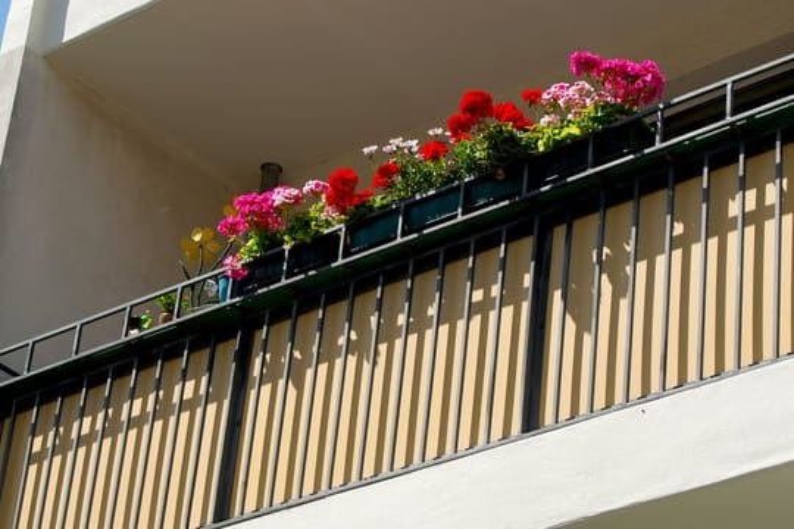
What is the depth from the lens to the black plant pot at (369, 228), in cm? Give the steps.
Edge pixels: (347, 238), (398, 222)
True span parallel to the image plane ≈ 23.1 cm
Apparent span = √((398 - 347)² + (238 - 222)²) = 53 px
Focal length ≈ 2680 px
Distance from the camera = focal length · true span / apparent span = 2680 · 23.1 / 53 = 1168.1 cm
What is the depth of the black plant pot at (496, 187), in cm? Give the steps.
Edge pixels: (464, 196), (523, 177)
True span parallel to the image plane ≈ 25.3 cm
Apparent span = √((523 - 464)² + (196 - 177)²) = 62 px
Distance from the camera = focal length · true span / apparent span = 2680 · 25.3 / 62 = 1093.6 cm
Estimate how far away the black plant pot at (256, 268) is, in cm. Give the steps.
Edge pixels: (232, 285), (284, 261)
True span parallel to the image plane ≈ 26.1 cm
Apparent span = √((284 - 232)² + (285 - 261)²) = 57 px
Distance from the camera = focal length · true span / apparent span = 2680 · 26.1 / 57 = 1227.2 cm
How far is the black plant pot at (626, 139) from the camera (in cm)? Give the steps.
Edge pixels: (592, 150), (652, 129)
True span parallel to the image plane ≈ 25.3 cm
Apparent span = √((652 - 592)² + (150 - 129)²) = 64 px
Distance from the camera = focal length · true span / apparent span = 2680 · 25.3 / 64 = 1059.4 cm
